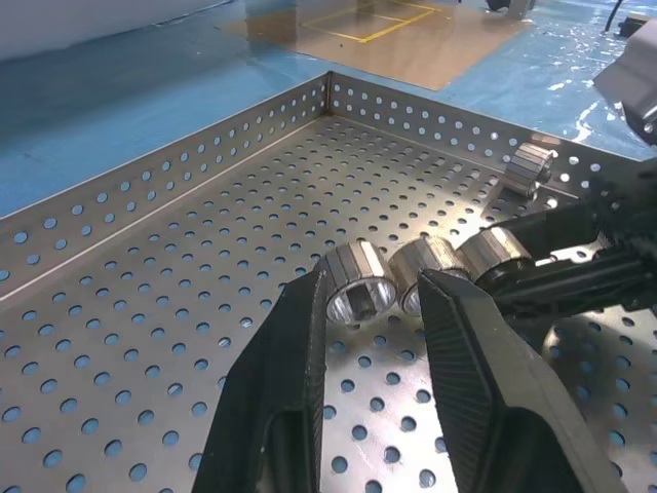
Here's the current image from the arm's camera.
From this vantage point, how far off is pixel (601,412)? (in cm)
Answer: Somewhere near 17.1 cm.
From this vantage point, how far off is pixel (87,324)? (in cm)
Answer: Somewhere near 19.3 cm.
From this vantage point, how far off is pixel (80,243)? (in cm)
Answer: Somewhere near 22.5 cm.
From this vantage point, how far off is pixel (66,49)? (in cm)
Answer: Somewhere near 48.2 cm.
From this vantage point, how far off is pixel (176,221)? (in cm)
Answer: Somewhere near 25.4 cm.
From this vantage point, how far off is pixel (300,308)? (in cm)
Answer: Somewhere near 7.9 cm.
